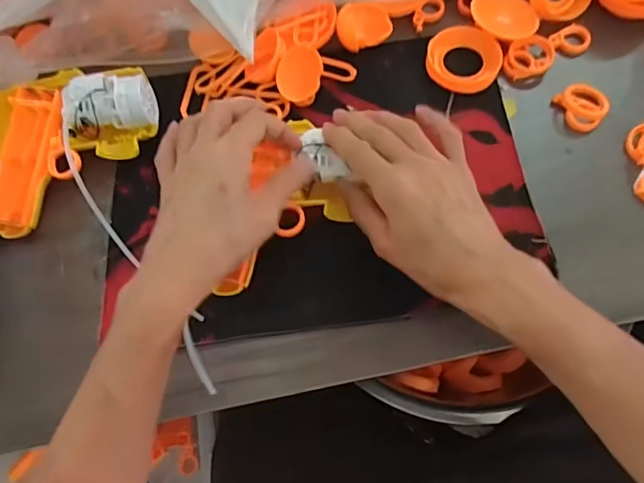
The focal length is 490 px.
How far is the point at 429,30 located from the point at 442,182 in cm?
19.7

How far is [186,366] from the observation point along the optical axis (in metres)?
0.323

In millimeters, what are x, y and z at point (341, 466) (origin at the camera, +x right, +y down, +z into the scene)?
(19, 215, 464)

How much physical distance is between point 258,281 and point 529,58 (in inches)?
11.04

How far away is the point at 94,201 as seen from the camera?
1.227 ft

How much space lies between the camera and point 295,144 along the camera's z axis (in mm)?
335

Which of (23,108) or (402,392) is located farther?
(402,392)

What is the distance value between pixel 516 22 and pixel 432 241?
22.5 centimetres

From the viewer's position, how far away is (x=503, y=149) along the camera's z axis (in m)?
0.371

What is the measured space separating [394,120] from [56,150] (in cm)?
25.8

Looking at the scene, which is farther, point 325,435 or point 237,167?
point 325,435

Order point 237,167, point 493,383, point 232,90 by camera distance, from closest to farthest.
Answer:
point 237,167
point 232,90
point 493,383

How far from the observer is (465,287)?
28.3cm

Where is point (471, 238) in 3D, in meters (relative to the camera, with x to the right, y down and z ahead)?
(0.087, -0.002, 0.283)

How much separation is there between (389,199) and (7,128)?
30.7 cm

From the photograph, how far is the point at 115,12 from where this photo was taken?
427 mm

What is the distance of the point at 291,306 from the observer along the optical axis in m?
0.356

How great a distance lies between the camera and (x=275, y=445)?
457 millimetres

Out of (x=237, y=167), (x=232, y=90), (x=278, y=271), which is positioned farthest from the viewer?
(x=232, y=90)

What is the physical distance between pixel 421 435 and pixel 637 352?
29.7 centimetres

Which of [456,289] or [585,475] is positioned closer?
[456,289]

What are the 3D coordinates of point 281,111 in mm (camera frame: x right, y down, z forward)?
(-32, -105, 392)

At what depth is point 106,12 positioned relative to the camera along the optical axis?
423 mm
